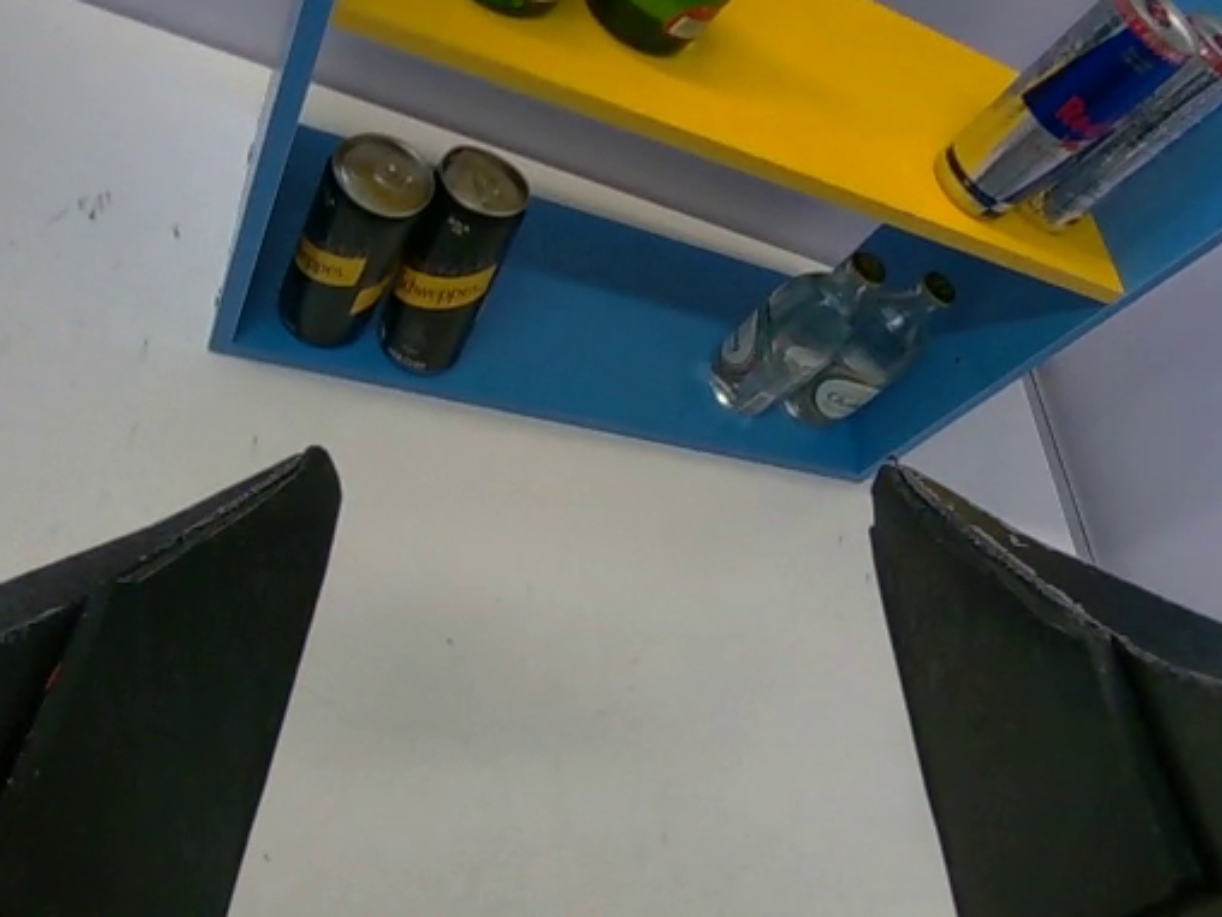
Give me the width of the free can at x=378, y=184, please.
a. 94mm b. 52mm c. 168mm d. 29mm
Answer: b.
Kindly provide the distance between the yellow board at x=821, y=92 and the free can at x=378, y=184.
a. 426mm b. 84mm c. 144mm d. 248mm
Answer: d.
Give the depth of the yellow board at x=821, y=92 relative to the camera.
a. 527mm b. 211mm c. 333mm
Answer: a.
